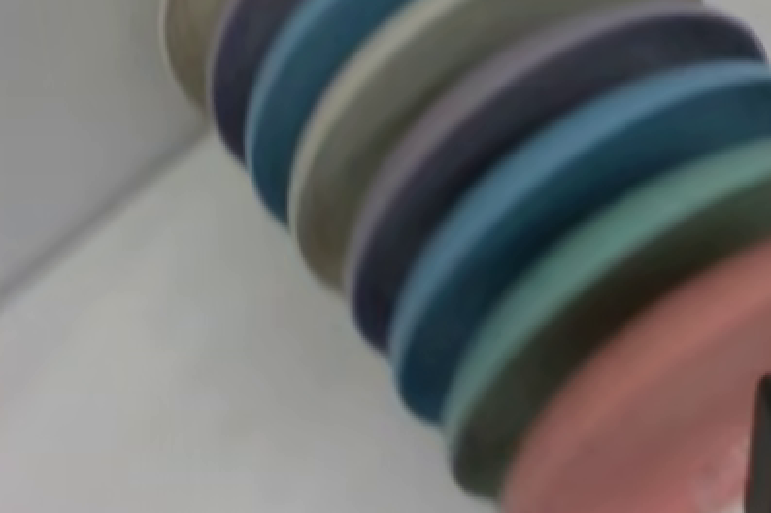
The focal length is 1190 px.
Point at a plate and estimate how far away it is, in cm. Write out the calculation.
Pixel: (667, 119)
Edges: (391, 347), (767, 68)
Apparent size = sqrt((767 - 391)^2 + (347 - 68)^2) = 468 px
Physical size: about 16.0 cm
Depth = focal length * physical size / apparent size = 1190 * 16.0 / 468 = 40.7 cm
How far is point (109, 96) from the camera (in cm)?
59.7
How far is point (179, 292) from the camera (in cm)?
61.9
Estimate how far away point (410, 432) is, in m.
0.562
